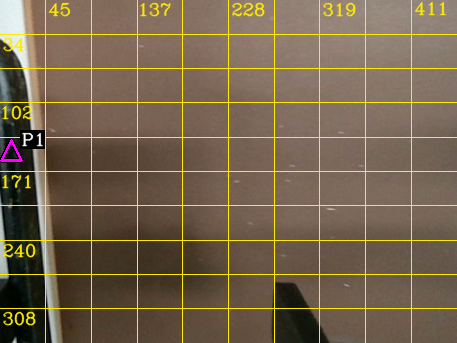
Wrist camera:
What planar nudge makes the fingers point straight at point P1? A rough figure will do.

Roughly 38 millimeters to the left and 62 millimeters up.

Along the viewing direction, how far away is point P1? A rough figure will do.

Maybe 131 millimeters.

